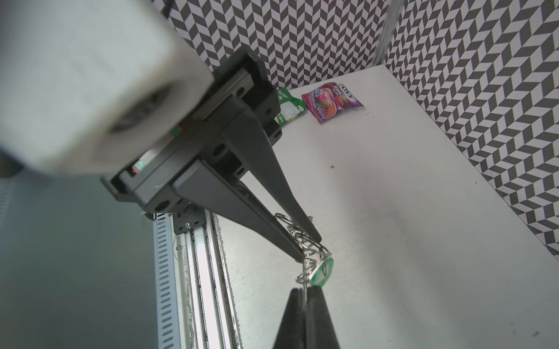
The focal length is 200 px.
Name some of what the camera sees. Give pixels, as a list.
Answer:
- key (324, 273)

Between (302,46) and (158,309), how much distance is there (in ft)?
2.382

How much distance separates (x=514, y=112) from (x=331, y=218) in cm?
44.9

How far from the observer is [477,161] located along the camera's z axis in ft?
1.695

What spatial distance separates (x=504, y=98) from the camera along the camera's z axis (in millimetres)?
431

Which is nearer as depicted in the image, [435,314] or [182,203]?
[182,203]

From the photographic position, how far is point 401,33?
62.7cm

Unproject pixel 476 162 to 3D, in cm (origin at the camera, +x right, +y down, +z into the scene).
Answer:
(48.0, -5.4, 51.9)

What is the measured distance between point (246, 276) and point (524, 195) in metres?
0.640

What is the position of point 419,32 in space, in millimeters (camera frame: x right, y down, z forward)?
(362, -413, 571)

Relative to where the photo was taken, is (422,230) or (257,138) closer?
(257,138)

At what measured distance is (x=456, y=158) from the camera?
55.0cm

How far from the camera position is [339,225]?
0.461 meters

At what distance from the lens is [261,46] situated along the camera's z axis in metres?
0.552

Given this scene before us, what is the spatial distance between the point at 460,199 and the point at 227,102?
605 millimetres

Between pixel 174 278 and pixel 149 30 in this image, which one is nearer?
pixel 149 30

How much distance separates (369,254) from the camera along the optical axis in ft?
1.417

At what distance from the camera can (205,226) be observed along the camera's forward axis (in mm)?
461
